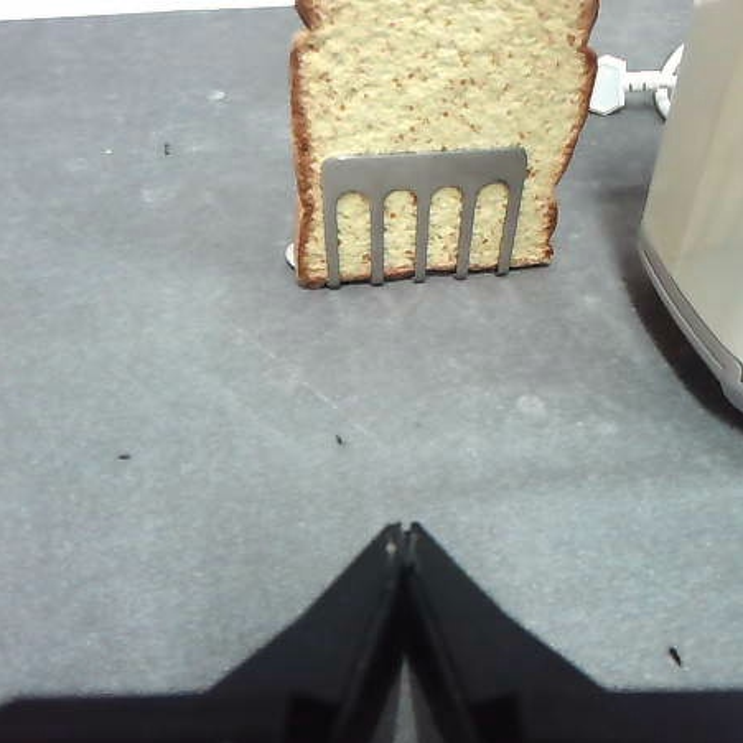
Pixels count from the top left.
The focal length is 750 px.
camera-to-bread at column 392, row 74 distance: 26.0 cm
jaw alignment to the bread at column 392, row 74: left by 0.3 cm, then up by 8.5 cm
